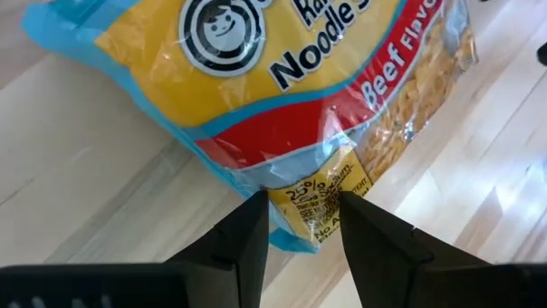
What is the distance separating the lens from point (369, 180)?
109mm

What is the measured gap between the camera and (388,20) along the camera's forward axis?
0.10 m

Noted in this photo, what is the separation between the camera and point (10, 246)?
0.09 m

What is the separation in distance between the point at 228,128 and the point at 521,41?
249mm

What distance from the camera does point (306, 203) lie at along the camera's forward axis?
101 millimetres

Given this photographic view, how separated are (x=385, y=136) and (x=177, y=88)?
0.07 m

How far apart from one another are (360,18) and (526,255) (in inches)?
14.83

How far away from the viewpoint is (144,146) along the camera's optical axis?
0.10 meters

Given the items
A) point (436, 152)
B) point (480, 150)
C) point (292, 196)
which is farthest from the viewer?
point (480, 150)

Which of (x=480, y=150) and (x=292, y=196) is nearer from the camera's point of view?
(x=292, y=196)

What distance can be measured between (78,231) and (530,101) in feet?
1.07

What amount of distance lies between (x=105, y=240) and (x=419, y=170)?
0.578ft

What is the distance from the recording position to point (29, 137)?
0.09 meters

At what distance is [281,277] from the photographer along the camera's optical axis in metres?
0.15

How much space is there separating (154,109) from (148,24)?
0.02m

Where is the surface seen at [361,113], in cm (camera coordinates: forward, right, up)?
(9.8, 3.0, 1.3)

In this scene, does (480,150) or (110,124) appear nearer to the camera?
(110,124)

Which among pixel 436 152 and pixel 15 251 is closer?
pixel 15 251

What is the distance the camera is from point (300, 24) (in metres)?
0.08

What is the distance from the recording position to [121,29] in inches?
2.90

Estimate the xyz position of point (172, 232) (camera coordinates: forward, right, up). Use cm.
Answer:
(11.5, -3.9, -3.1)

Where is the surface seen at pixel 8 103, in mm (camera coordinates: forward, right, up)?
(83, -75, 14)

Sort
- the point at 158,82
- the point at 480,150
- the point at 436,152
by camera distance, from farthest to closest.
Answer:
the point at 480,150 → the point at 436,152 → the point at 158,82
